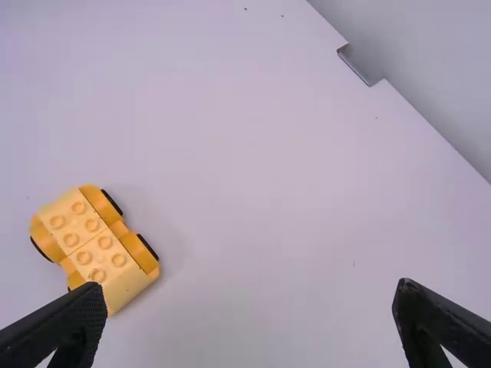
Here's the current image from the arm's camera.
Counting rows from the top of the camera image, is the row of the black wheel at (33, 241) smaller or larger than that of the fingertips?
The row number is smaller for the black wheel at (33, 241).

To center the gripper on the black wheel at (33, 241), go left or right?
From what I can see, left.

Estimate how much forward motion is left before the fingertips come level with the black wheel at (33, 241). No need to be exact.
10 centimeters ahead.

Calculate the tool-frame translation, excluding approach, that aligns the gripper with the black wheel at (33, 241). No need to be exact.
It's 15 centimeters to the left and 5 centimeters down.

